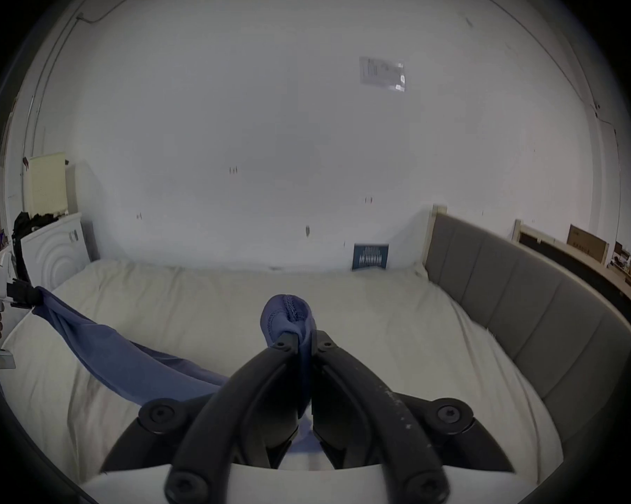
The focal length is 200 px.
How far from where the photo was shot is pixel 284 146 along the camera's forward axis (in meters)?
0.761

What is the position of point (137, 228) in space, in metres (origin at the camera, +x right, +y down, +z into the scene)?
(-1.045, -0.132, 0.854)

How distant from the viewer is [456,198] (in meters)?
0.853

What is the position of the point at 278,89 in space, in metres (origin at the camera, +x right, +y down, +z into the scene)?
(-0.157, -0.708, 0.661)

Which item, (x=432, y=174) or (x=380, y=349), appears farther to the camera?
(x=432, y=174)

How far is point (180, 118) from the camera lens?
668mm

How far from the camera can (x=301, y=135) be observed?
29.41 inches

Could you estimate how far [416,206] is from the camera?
2.845ft

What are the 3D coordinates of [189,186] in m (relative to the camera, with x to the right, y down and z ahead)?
(-0.608, -0.314, 0.798)

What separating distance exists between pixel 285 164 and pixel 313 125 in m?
0.209

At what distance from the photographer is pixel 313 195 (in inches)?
33.19

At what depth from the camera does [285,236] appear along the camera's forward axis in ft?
2.964

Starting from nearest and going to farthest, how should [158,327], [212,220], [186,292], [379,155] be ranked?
[158,327] < [186,292] < [379,155] < [212,220]

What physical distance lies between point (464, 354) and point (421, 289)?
1.171 feet

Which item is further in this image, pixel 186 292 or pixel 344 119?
pixel 344 119

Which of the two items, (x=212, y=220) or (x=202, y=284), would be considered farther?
(x=212, y=220)

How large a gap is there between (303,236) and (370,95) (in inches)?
28.66

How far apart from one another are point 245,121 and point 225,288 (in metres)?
0.716

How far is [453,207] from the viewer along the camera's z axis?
0.872 m

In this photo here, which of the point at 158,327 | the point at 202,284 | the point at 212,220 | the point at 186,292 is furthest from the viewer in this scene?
the point at 212,220

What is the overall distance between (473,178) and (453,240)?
1.645 ft

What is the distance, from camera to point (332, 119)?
0.724 m

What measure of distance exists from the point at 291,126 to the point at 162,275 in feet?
2.947
